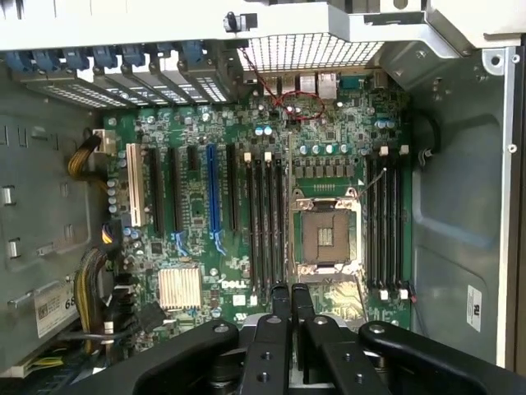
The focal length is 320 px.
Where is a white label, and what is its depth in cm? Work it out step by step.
Location: (473, 314)
Edge pixels: (474, 288), (474, 327)
Apparent size = 327 − 288 = 39 px
True size ≈ 2.9 cm
Distance = focal length × true size ÷ apparent size = 320 × 2.9 ÷ 39 = 23.8 cm
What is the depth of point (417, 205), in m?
0.328
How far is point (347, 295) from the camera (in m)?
0.348
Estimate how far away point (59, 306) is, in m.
0.279
